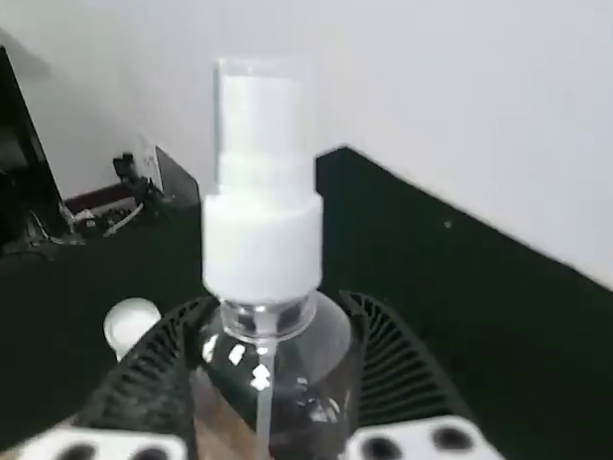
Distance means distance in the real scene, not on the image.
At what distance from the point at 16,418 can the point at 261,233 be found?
0.281 metres

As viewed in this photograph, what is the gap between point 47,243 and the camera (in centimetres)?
135.0

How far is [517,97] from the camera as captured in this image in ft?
1.199

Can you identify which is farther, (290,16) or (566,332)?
(290,16)

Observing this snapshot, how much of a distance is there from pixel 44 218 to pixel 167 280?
1300mm

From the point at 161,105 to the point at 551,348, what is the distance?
0.900 m

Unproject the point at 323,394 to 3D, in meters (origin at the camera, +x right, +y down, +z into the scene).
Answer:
(0.004, 0.036, 0.100)

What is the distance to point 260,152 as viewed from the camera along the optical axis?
0.086m

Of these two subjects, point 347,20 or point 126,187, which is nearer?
point 347,20

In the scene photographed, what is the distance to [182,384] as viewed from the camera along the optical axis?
0.301ft

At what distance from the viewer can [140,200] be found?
1.320 meters

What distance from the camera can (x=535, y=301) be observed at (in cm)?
33.2

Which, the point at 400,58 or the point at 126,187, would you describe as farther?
the point at 126,187

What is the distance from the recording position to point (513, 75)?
359 mm

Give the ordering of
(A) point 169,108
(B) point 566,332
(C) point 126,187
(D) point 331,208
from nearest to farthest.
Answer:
(B) point 566,332 < (D) point 331,208 < (A) point 169,108 < (C) point 126,187

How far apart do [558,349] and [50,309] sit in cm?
36.7

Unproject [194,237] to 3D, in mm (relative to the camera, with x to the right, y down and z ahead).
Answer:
(-99, 7, 397)

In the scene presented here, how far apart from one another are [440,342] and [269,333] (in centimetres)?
23.9

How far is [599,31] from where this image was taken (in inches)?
11.80

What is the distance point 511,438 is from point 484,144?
249 mm

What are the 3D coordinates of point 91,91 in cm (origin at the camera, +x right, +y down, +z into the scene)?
(-62.0, -40.0, 129.3)

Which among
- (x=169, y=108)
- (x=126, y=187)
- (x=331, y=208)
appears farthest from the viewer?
(x=126, y=187)

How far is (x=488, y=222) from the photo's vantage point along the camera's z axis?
16.99 inches
